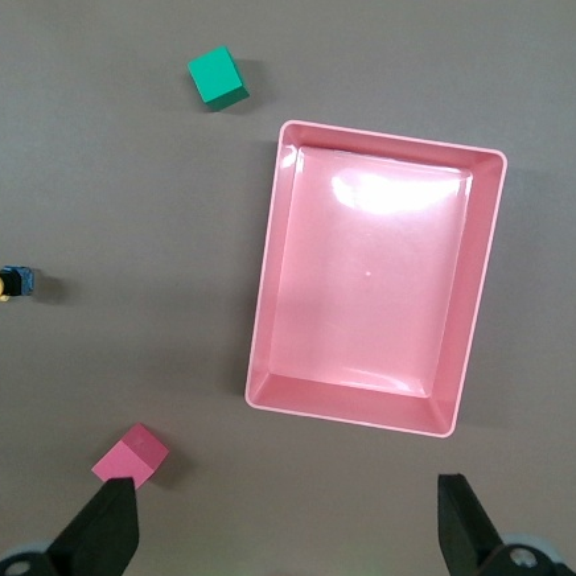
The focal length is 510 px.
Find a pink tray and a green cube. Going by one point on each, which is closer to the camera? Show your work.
Pink tray: pixel (381, 218), depth ≈ 64.3 cm
Green cube: pixel (217, 77), depth ≈ 58.2 cm
Compare the depths: 58.2 < 64.3
Closer: green cube
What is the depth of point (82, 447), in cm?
71.3
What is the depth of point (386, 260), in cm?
65.0
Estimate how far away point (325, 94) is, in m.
0.624
